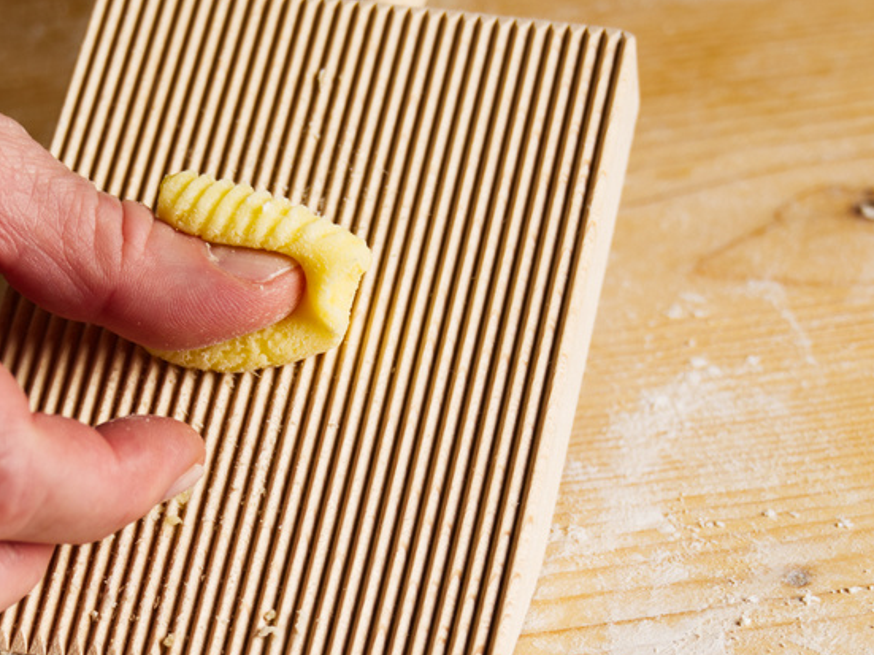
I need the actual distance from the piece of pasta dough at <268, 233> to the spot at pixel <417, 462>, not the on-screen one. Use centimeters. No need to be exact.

4 centimeters

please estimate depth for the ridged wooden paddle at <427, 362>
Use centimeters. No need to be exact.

35 centimeters

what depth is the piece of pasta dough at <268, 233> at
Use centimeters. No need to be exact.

34 centimeters

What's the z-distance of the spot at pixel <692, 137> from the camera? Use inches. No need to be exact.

17 inches

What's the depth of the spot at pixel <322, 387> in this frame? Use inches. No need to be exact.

14 inches

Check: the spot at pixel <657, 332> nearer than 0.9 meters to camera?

Yes

